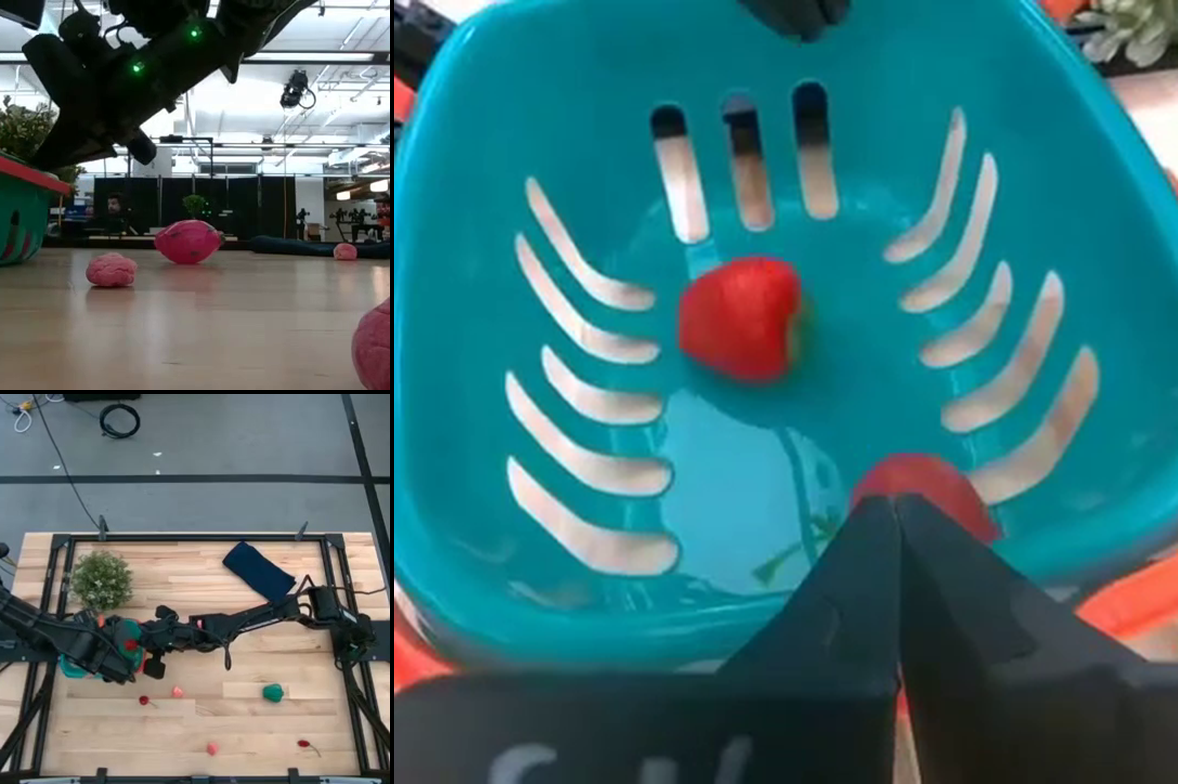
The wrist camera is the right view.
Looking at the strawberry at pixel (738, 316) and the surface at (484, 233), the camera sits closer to the surface at (484, 233).
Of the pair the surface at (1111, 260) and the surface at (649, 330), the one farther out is the surface at (649, 330).
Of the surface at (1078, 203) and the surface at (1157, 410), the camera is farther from the surface at (1078, 203).
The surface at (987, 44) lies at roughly 20.2 cm from the camera.
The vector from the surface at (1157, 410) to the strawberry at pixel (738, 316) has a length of 13.1 cm.
